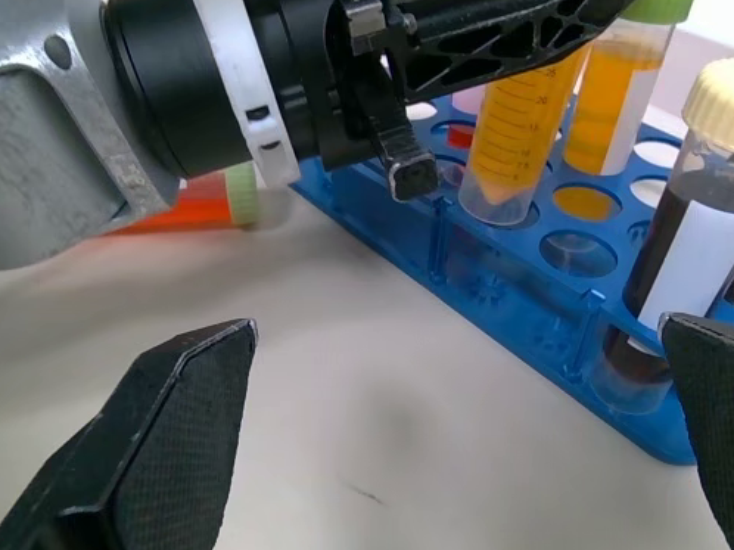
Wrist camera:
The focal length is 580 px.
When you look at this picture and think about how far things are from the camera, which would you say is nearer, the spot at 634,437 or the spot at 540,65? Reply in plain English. Comparing how far the spot at 634,437 and the spot at 540,65 are from the camera, the nearer is the spot at 540,65.
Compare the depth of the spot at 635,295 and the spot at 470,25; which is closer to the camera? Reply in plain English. For the spot at 635,295 versus the spot at 470,25, closer to the camera is the spot at 470,25.
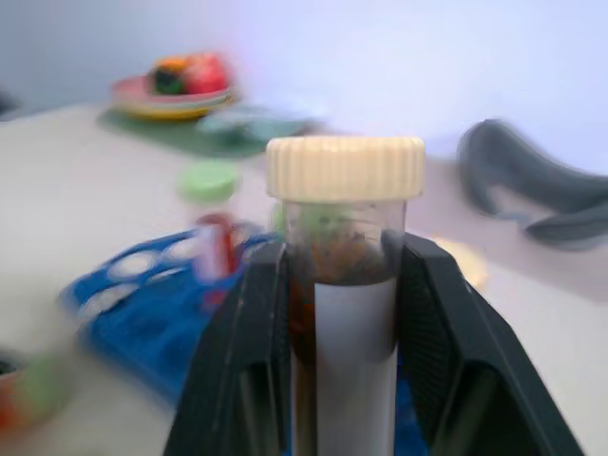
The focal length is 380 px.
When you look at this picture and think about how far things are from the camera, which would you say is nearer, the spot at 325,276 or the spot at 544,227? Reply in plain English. Comparing how far the spot at 325,276 and the spot at 544,227 are from the camera, the nearer is the spot at 325,276.
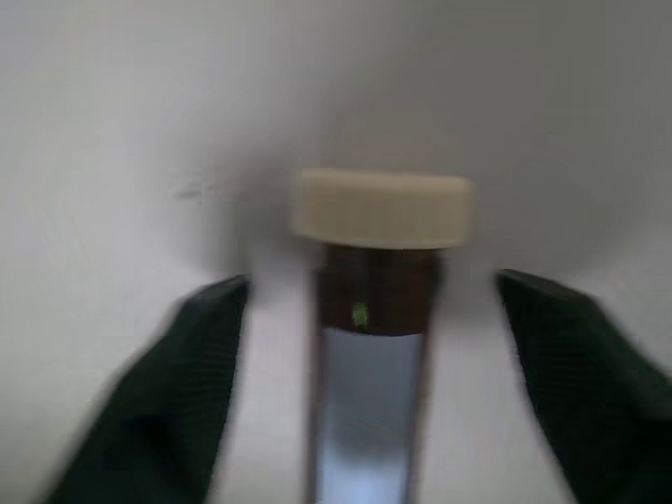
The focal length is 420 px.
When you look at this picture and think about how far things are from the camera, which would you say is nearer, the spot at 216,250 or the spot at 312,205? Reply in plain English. Comparing how far the spot at 216,250 and the spot at 312,205 are from the camera, the nearer is the spot at 312,205.
